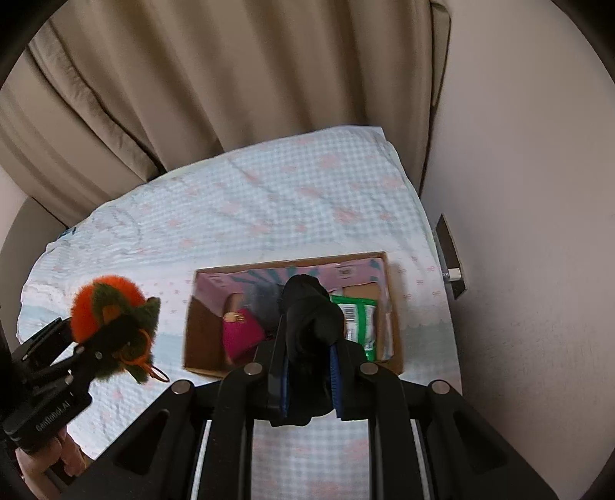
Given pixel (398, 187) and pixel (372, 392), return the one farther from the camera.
Pixel (398, 187)

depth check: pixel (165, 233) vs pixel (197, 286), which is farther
Pixel (165, 233)

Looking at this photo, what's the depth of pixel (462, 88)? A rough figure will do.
Approximately 0.35 m

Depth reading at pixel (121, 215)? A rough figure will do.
Approximately 0.68 m

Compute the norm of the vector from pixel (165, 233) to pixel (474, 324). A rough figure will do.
Approximately 0.84 m

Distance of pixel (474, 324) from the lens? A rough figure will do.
Approximately 0.45 m

